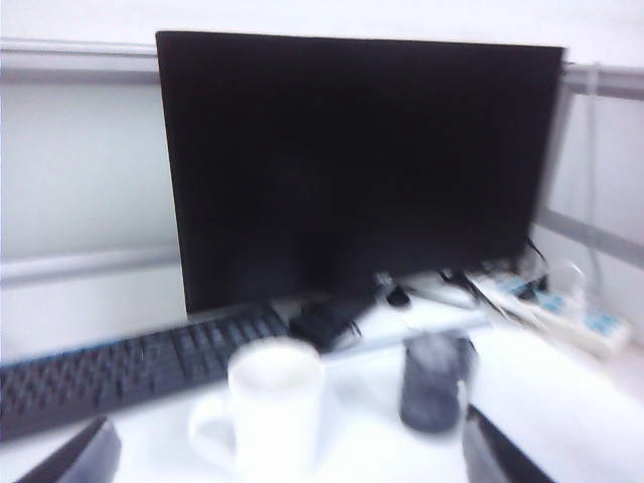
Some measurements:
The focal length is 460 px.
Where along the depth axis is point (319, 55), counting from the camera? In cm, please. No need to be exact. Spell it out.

fifty centimetres

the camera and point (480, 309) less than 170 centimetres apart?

yep

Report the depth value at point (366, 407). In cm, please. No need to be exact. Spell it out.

fifty-four centimetres

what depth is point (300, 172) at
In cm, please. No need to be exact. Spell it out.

fifty-four centimetres

